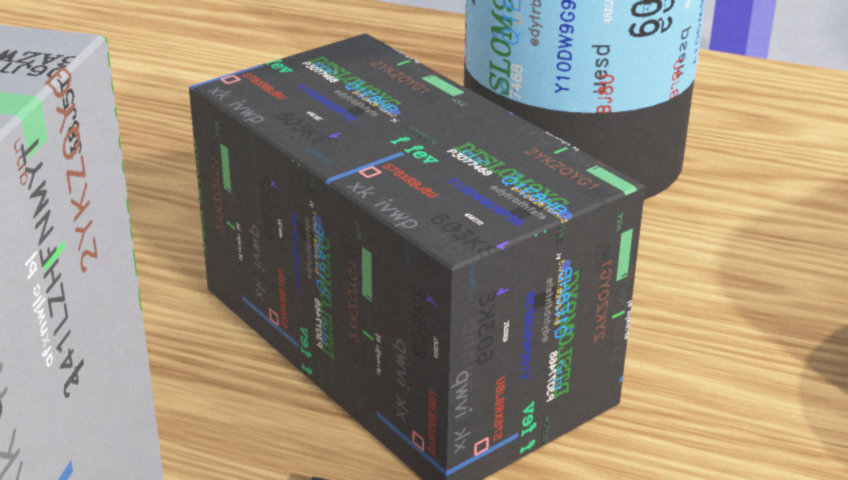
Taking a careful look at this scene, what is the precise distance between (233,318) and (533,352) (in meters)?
0.118

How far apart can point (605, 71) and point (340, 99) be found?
0.365 ft

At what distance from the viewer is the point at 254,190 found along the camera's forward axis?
38.6 centimetres

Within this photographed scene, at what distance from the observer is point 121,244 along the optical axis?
0.226 m

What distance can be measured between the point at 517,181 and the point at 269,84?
0.092 m

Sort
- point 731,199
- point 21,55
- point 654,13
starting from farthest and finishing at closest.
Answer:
point 731,199 → point 654,13 → point 21,55

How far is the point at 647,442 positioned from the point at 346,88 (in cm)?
13.8

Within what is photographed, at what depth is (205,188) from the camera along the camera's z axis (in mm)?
413

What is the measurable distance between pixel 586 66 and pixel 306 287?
0.139 meters

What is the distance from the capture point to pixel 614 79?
459 mm

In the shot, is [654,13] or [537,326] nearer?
[537,326]

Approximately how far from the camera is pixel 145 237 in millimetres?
467

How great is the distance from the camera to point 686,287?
444 millimetres

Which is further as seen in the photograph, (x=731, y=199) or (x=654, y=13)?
(x=731, y=199)

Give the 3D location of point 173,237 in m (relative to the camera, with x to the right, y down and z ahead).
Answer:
(-0.089, -0.001, 0.467)

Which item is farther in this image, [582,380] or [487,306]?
[582,380]

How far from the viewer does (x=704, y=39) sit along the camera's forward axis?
7.743 feet

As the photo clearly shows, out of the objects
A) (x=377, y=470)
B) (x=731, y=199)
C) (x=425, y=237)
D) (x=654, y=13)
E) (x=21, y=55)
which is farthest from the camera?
(x=731, y=199)

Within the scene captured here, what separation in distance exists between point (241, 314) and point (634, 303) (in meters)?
0.129

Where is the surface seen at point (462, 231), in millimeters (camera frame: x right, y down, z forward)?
(10, -2, 329)

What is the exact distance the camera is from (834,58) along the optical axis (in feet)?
7.536

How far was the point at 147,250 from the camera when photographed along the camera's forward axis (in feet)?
1.508

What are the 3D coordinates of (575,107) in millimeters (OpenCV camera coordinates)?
(54, -47, 464)
